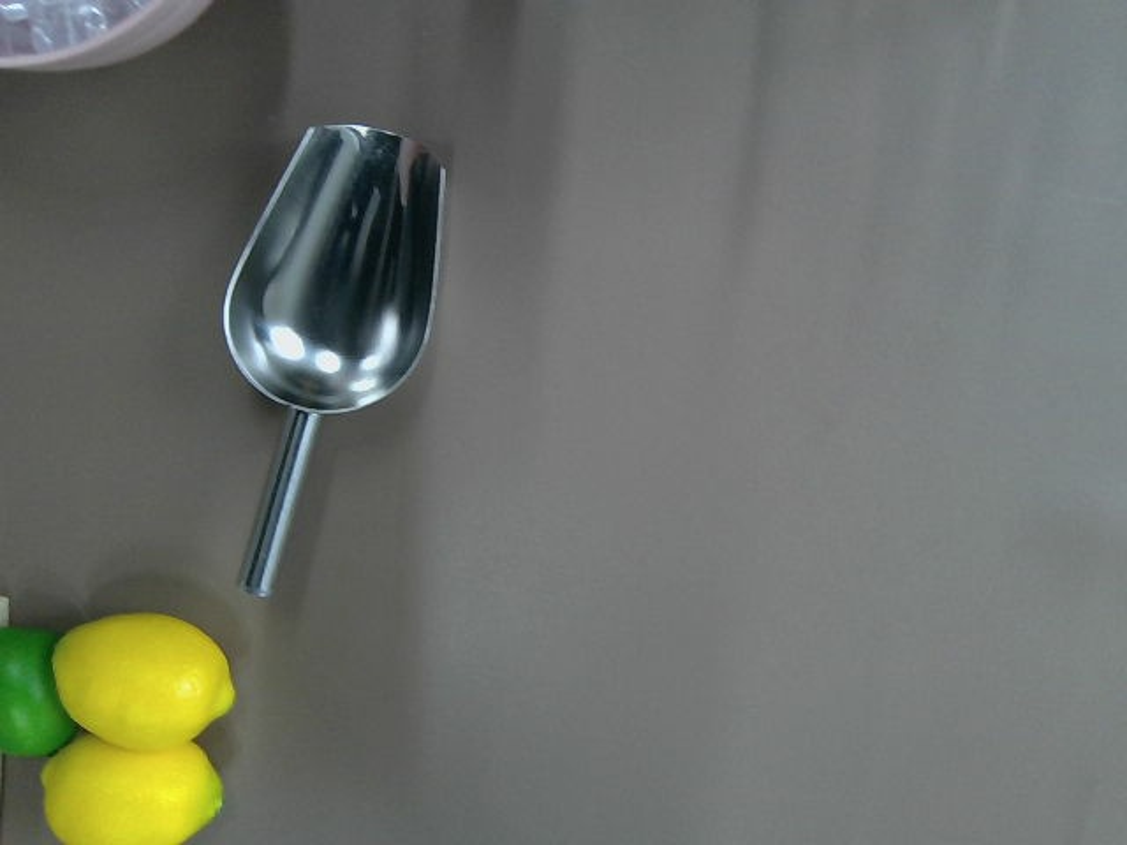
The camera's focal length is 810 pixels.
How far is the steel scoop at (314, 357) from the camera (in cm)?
40.7
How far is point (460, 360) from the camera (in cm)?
45.4
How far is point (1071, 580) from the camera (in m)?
0.48
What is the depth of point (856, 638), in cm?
48.3
